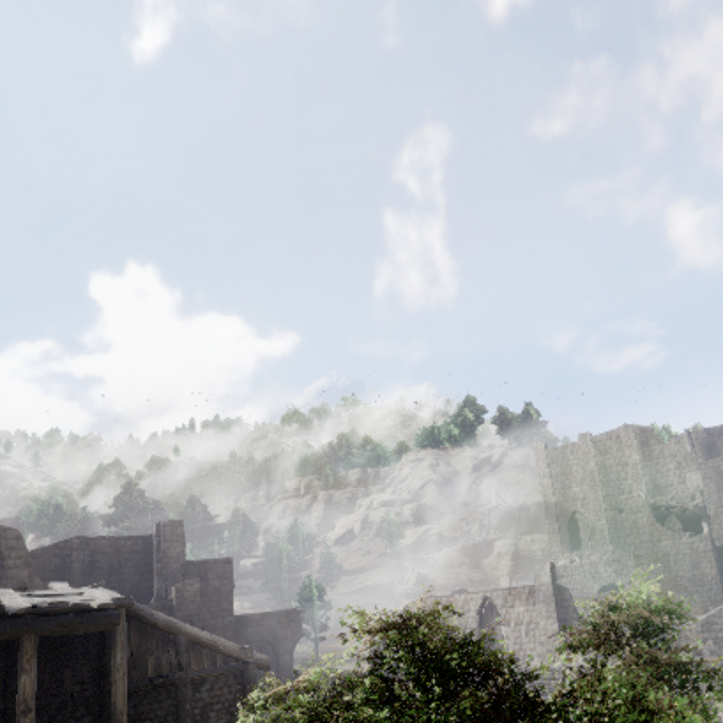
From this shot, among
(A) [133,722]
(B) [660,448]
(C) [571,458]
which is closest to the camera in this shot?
(A) [133,722]

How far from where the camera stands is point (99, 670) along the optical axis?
59.3 ft

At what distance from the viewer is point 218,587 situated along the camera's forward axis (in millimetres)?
44061

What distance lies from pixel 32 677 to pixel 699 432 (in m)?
63.5

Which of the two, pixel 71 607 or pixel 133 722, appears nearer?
pixel 71 607

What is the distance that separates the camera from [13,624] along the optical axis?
51.3 ft

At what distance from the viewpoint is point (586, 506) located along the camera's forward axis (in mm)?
54446

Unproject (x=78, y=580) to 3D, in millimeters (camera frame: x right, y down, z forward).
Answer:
(-17732, 14177, 36640)

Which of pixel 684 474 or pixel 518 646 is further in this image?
pixel 684 474

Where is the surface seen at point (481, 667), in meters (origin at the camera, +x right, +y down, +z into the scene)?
(1.67, 4.24, 7.17)

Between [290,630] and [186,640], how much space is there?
2883cm

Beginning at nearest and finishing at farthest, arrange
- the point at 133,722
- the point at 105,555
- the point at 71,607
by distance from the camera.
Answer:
the point at 71,607 → the point at 133,722 → the point at 105,555

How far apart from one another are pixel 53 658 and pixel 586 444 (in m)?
50.7

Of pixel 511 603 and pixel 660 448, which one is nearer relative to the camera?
pixel 511 603

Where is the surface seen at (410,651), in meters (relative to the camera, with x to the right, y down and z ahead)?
(0.62, 3.59, 6.51)

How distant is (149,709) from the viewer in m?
18.3

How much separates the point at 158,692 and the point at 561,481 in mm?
47362

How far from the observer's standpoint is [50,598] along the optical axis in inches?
659

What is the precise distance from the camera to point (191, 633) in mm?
19942

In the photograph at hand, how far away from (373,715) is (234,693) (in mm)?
16477

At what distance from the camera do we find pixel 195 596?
1203 inches

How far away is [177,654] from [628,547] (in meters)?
46.0

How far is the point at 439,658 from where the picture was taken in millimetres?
7248
